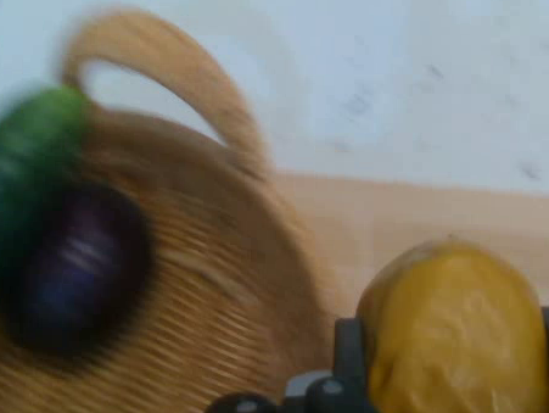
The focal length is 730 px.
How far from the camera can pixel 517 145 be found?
14.35 inches

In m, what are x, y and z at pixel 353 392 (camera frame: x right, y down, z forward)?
(0.014, 0.033, 0.129)

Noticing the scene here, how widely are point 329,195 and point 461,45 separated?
11.0cm

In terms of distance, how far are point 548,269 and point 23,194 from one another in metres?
0.230

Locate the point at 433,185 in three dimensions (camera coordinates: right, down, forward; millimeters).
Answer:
(79, -10, 361)

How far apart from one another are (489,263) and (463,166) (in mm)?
202

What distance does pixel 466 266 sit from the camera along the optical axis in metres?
0.170

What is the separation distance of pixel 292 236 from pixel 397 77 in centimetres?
14.8

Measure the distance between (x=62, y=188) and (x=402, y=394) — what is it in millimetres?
219

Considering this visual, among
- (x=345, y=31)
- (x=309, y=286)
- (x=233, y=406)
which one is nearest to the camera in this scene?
(x=233, y=406)

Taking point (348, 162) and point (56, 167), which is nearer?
point (56, 167)

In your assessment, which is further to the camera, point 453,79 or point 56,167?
point 453,79

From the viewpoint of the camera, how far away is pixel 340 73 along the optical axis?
1.333 ft

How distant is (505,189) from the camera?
1.164 ft

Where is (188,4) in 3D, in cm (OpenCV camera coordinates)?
(-5.1, -12.0, 44.7)

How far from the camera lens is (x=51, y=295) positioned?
31.9 cm

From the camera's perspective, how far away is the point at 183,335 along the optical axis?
1.185 ft

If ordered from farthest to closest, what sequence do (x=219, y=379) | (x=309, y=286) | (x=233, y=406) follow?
(x=219, y=379) > (x=309, y=286) > (x=233, y=406)

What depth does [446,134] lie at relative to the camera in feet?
1.236

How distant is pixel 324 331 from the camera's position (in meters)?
0.281

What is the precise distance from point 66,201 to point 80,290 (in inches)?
1.54

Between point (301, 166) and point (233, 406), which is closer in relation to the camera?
point (233, 406)

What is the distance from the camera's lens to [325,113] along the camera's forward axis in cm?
40.0
